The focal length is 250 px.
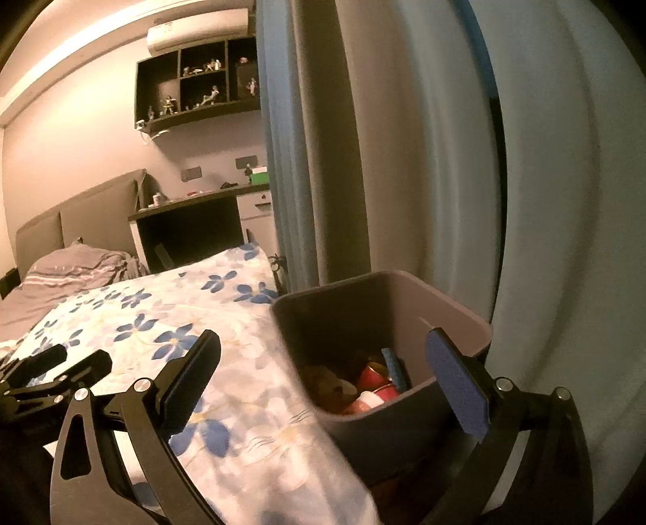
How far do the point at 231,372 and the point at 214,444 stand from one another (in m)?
0.107

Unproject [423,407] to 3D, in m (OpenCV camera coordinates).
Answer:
(0.101, 0.141, 0.201)

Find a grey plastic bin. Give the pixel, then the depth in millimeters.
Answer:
(456, 311), 292 millimeters

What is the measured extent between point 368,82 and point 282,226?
0.916 metres

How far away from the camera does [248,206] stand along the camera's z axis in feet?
4.594

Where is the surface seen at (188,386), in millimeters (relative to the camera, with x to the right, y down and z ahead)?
(-48, 44, 73)

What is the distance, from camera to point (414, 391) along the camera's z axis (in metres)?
0.187

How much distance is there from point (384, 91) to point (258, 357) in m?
0.425

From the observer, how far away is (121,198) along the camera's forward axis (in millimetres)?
1356

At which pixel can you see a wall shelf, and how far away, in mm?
(198,81), 1289 mm

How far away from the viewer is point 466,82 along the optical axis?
18.1cm

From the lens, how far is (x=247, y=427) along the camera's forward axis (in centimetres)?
20.3

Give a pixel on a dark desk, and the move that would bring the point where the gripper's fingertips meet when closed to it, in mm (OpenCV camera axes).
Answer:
(194,210), offset (-869, -401, 1408)

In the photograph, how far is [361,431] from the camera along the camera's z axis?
0.178m

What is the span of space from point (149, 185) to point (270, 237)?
3.757 ft

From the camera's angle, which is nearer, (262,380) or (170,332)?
(262,380)

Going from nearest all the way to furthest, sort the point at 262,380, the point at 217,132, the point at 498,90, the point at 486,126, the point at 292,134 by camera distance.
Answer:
1. the point at 498,90
2. the point at 486,126
3. the point at 262,380
4. the point at 292,134
5. the point at 217,132

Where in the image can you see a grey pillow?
(77,267)

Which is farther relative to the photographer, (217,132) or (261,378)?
(217,132)

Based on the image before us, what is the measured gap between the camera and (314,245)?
634 mm

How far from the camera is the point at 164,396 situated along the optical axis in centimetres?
6.0
